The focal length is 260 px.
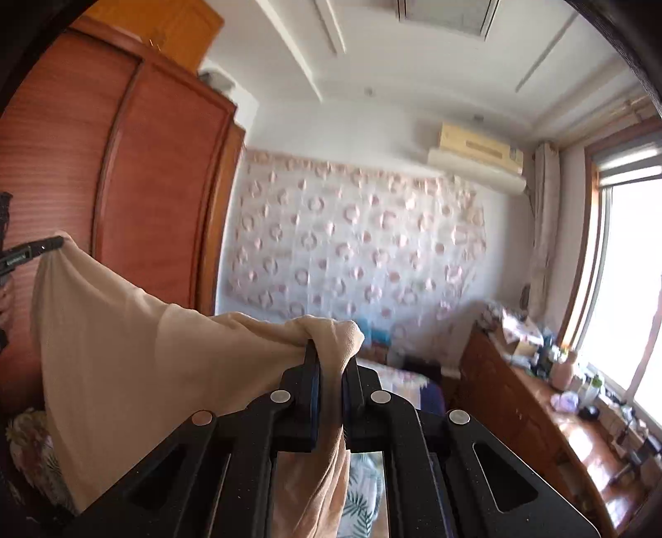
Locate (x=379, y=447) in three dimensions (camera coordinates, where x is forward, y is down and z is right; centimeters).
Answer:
(6.8, 5.2, 1.6)

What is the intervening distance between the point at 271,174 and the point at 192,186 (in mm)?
1175

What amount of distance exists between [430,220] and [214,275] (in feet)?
6.737

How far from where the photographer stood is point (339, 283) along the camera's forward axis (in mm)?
2199

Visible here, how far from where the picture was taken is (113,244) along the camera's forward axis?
0.754 metres

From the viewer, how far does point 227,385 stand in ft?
0.375

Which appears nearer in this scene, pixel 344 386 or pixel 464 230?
pixel 344 386

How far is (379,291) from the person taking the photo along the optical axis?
7.029ft

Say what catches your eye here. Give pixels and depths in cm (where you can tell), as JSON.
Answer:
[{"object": "low wooden cabinet", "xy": [534, 410]}, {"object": "patterned curtain", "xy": [356, 248], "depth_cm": 213.2}, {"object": "garment", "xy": [124, 339]}]

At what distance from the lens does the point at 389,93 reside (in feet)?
5.552

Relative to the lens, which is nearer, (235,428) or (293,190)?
(235,428)

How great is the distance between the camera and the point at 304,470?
0.286 feet

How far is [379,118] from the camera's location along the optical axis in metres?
1.943

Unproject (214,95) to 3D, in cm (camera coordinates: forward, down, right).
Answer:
(96.3, -96.4, -58.8)

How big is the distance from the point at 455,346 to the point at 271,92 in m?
2.896

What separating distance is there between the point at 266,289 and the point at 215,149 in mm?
1409

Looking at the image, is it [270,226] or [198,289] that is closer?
[198,289]

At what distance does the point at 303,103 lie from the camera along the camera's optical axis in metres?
2.048
